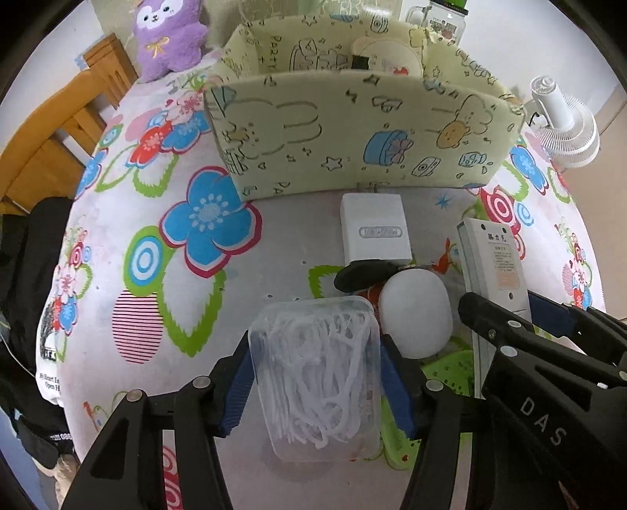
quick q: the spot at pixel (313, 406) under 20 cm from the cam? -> Yes.
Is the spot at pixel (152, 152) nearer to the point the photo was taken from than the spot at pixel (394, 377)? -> No.
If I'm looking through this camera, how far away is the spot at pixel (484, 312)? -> 9.6 cm.
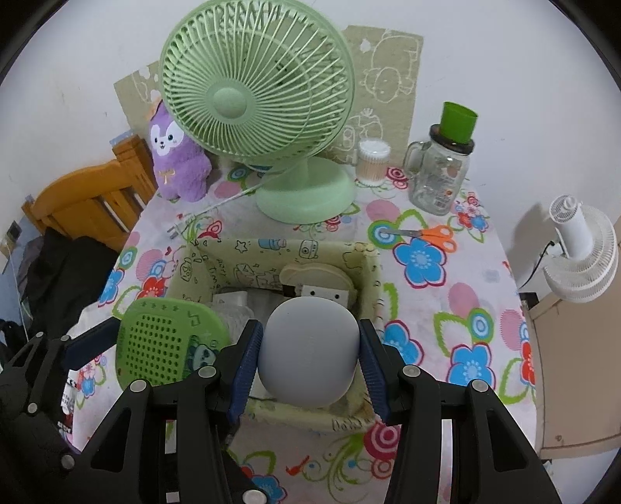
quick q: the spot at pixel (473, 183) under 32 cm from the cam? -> No.
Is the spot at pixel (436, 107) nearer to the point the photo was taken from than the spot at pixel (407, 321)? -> No.
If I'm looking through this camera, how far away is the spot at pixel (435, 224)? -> 35.2 cm.
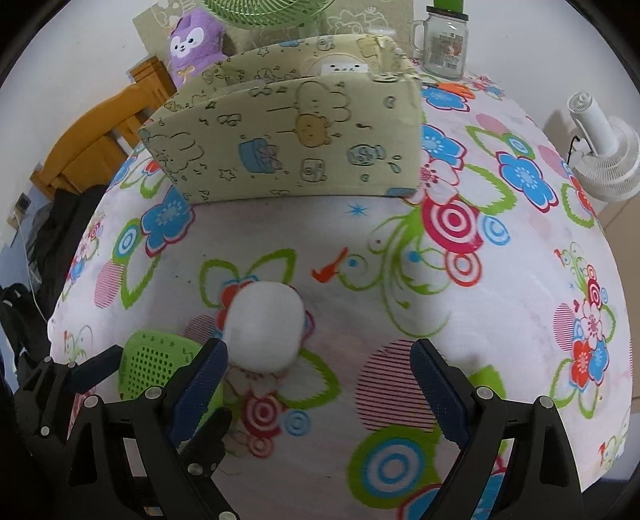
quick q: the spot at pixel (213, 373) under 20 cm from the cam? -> Yes.
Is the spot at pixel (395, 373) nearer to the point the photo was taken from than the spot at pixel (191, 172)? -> Yes.
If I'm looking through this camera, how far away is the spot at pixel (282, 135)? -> 13.1 cm.
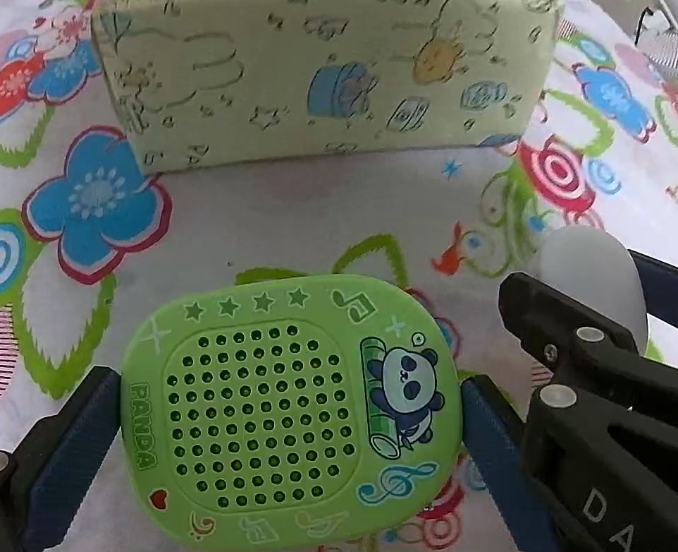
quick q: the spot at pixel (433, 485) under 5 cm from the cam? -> No.
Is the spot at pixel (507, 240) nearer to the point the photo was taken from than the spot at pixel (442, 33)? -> No.
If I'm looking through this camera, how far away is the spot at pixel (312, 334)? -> 11.3 cm.
